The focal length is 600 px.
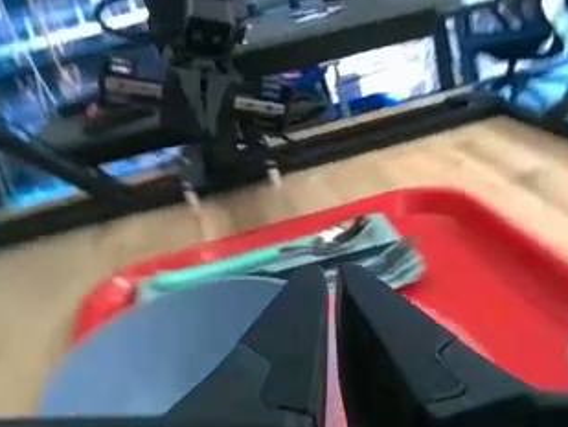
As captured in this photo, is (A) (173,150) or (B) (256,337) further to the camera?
(A) (173,150)

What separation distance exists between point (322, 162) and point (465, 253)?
0.316m

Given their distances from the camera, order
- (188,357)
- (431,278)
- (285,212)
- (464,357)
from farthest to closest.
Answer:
(285,212)
(431,278)
(188,357)
(464,357)

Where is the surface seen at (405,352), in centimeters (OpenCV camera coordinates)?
(1.4, 1.6, 7.2)

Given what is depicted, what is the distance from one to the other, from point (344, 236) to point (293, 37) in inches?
20.59

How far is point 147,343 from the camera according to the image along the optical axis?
1.201ft

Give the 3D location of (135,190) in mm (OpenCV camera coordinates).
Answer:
(-190, -30, 760)

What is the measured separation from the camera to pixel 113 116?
0.989m

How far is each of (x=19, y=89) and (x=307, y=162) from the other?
2.865 metres

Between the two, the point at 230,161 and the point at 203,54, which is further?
the point at 230,161

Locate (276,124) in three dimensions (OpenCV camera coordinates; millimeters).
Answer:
(-7, -90, 601)

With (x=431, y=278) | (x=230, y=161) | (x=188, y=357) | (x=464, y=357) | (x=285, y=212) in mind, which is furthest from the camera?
(x=230, y=161)

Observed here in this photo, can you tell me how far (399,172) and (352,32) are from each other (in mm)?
357

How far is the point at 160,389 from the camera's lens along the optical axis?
369mm

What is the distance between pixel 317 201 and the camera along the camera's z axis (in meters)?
0.658

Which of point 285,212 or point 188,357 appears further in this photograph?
point 285,212

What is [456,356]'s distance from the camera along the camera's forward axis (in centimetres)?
7.1

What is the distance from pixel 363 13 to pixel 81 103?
0.565 metres

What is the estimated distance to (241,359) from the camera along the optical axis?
0.070 meters

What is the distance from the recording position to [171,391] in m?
0.372

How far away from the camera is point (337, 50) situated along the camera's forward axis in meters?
0.954

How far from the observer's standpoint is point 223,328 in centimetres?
37.9

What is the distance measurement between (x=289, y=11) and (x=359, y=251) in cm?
77.6
